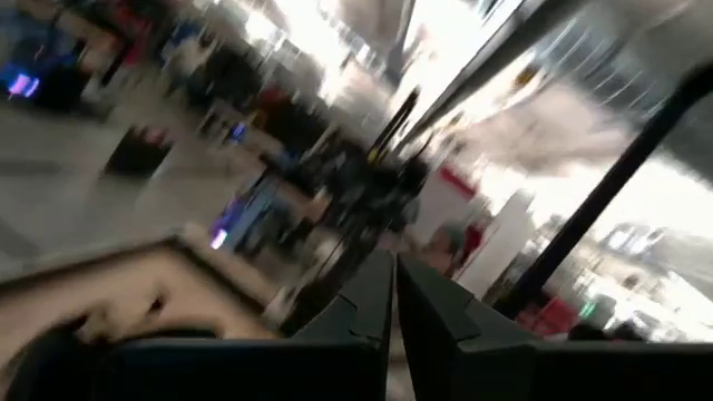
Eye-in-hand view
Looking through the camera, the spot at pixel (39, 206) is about eighty-five inches away.
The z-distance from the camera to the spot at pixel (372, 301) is three inches.
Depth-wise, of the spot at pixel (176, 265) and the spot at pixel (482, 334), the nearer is the spot at pixel (482, 334).
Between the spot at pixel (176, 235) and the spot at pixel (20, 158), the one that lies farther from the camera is the spot at pixel (20, 158).
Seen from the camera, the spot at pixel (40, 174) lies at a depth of ninety-five inches.
